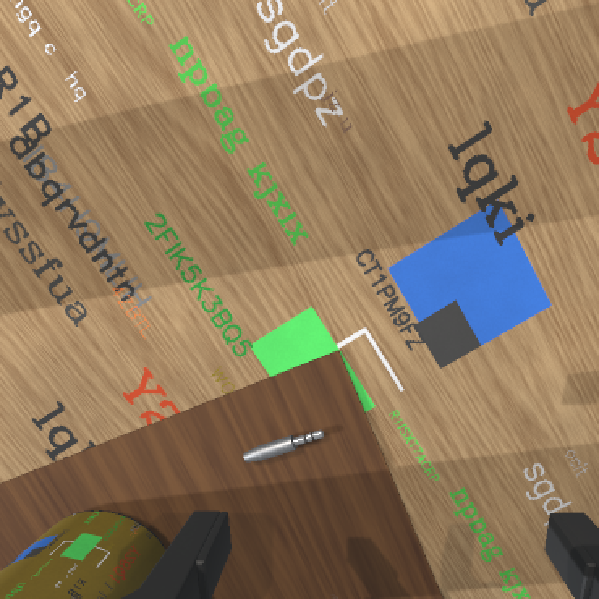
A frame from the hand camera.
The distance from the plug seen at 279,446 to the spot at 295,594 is 8.5 centimetres.
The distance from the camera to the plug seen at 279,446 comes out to 17.6 centimetres.
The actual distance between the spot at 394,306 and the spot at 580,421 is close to 10.0 centimetres.
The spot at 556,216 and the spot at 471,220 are 3.4 centimetres apart.
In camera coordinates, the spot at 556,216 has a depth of 15.9 centimetres.
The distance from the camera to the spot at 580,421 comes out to 16.3 centimetres.
